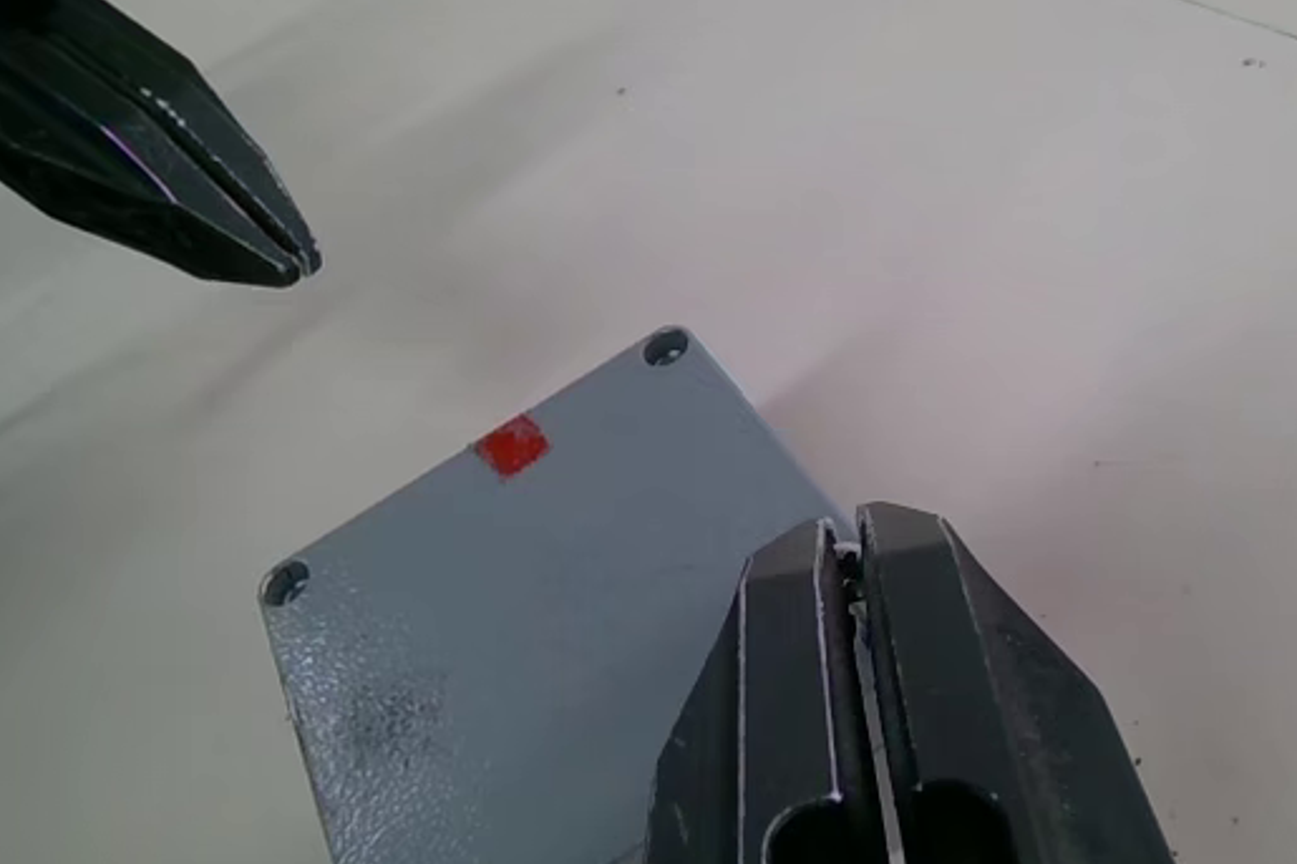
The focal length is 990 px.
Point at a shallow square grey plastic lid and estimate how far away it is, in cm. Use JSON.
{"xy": [492, 641], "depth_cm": 11.5}
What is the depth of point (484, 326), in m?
0.224
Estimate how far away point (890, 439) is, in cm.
18.4
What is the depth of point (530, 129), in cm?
27.2
